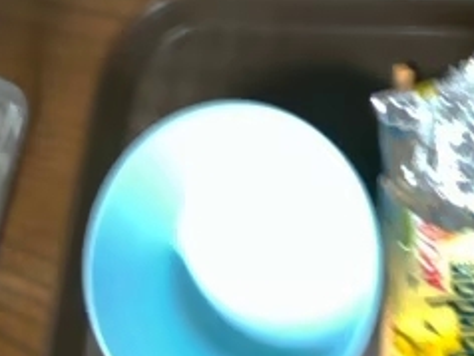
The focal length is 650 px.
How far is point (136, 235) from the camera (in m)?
0.272
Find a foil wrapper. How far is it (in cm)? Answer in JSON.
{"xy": [469, 140], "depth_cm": 23.5}
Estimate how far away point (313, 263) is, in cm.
27.1
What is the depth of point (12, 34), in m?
0.359
